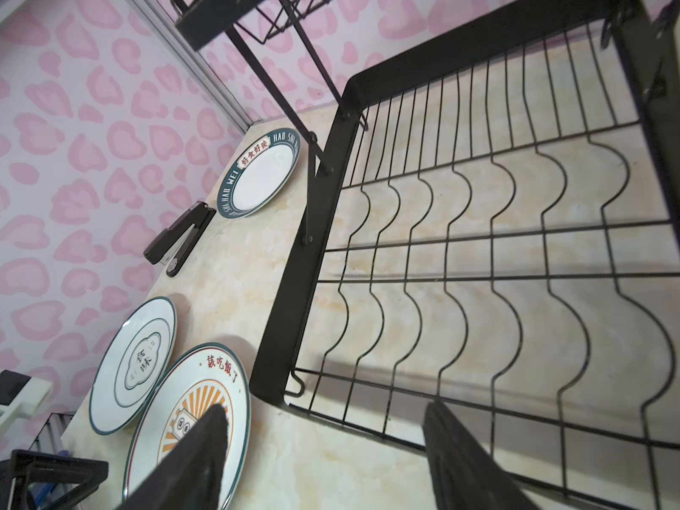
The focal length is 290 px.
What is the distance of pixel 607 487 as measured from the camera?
0.559ft

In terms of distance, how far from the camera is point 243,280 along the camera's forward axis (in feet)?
1.406

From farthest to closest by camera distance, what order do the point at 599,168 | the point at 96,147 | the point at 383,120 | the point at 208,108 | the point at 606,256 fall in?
the point at 208,108, the point at 96,147, the point at 383,120, the point at 599,168, the point at 606,256

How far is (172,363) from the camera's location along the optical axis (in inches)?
16.43

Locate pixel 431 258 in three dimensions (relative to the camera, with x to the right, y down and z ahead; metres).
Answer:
(0.087, 0.003, 0.282)

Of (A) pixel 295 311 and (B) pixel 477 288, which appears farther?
(A) pixel 295 311

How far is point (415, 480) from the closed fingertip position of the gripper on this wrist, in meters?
0.172

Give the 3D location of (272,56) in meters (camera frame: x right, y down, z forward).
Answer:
(-0.135, -0.367, 0.558)

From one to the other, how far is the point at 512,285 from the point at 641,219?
0.093m

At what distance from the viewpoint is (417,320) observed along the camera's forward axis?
10.40 inches

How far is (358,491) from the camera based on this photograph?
0.227m

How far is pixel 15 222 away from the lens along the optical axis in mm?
458

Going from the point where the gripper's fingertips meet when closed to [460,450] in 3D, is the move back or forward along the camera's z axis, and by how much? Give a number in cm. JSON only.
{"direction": "back", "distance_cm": 2.4}

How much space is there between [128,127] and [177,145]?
98 millimetres

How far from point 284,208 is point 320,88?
27.3 centimetres

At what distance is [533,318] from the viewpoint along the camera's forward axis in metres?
0.224

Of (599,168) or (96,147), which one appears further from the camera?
(96,147)

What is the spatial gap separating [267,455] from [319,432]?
0.063 metres

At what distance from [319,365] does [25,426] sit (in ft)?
2.059

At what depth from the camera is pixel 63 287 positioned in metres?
0.517

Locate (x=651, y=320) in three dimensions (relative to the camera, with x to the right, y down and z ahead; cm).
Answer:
(20.0, 3.9, 19.6)

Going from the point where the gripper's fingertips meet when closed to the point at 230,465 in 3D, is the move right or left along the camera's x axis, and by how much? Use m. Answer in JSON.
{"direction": "left", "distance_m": 0.105}

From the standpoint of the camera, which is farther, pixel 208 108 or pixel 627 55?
pixel 208 108

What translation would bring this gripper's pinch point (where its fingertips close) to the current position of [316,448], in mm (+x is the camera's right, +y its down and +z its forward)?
(-15, 114, 164)

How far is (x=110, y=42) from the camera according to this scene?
1.733 feet

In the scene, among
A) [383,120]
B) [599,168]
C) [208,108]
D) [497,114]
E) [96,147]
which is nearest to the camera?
[599,168]

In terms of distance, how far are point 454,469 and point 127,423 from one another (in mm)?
468
